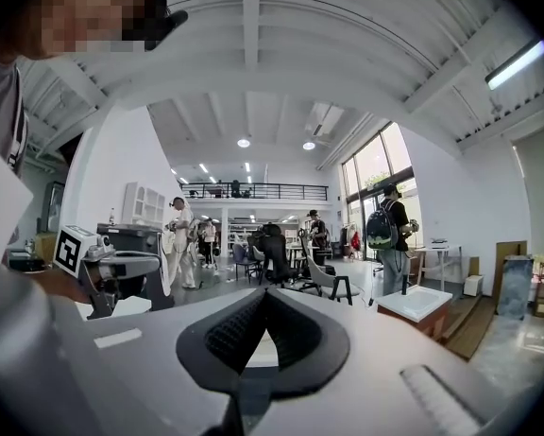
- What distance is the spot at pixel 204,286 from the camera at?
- approx. 256.0 centimeters
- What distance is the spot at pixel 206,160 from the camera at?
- approx. 663.5 centimeters
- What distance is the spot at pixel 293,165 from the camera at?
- approx. 738.9 centimeters
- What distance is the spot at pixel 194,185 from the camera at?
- approx. 678.5 centimeters
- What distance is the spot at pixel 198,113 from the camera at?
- approx. 486.3 centimeters
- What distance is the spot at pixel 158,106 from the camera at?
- approx. 377.3 centimeters
